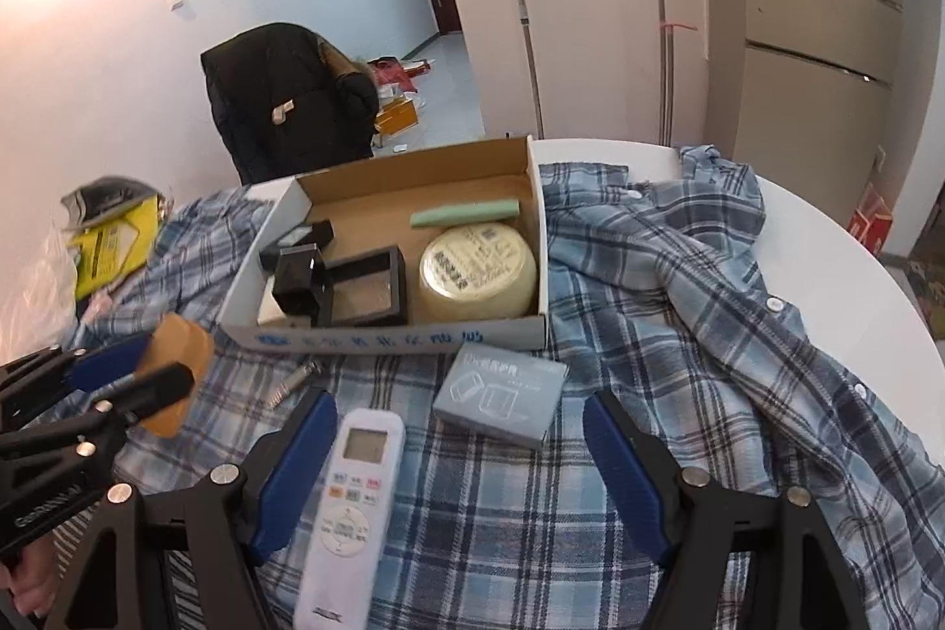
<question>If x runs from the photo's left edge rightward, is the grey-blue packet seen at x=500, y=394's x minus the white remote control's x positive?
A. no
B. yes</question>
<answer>B. yes</answer>
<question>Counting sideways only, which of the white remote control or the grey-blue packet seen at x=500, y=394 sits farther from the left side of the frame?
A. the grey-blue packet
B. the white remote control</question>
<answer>A. the grey-blue packet</answer>
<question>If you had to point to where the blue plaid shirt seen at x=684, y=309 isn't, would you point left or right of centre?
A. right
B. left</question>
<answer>B. left</answer>
